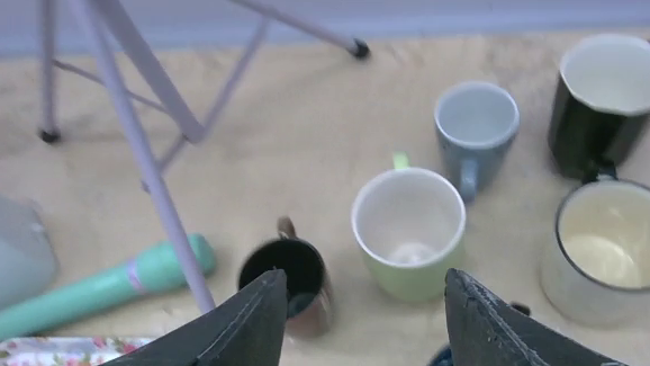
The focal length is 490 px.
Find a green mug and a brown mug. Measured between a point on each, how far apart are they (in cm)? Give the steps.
Green mug: at (408, 213), depth ≈ 40.8 cm
Brown mug: at (286, 253), depth ≈ 37.5 cm
Offset across the image ≈ 10.2 cm
Depth offset = 40.8 - 37.5 = 3.3 cm
Straight-line distance = √(offset across the image² + depth offset²) = √(10.2² + 3.3²) = 10.7 cm
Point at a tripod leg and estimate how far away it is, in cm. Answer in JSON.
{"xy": [114, 16], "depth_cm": 36.8}
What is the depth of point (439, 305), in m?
0.417
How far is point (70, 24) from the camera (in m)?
0.648
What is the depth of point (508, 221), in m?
0.448
